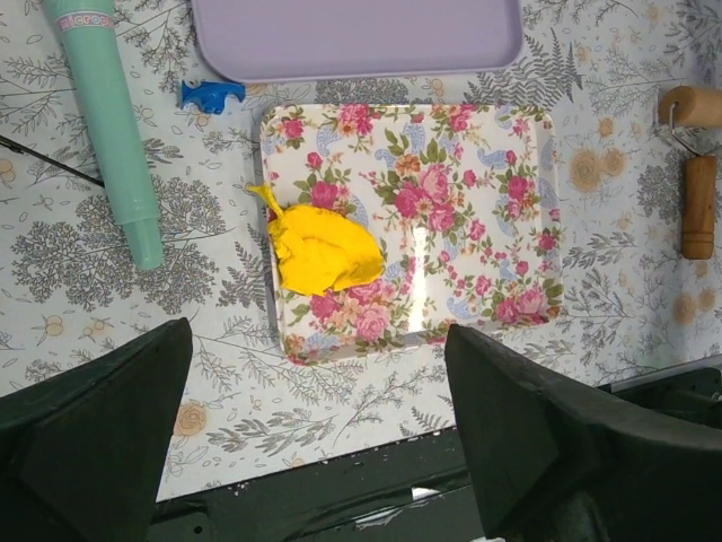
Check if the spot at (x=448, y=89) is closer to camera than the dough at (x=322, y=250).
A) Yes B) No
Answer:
B
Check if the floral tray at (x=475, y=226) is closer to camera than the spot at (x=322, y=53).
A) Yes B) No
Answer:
B
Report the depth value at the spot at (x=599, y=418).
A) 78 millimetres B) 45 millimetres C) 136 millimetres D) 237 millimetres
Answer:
A
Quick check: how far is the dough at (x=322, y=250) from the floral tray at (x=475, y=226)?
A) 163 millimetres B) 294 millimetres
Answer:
A
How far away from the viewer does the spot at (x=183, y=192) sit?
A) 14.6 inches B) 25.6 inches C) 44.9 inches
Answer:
A
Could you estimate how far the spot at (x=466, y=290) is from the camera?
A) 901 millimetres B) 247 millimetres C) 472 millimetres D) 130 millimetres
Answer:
C
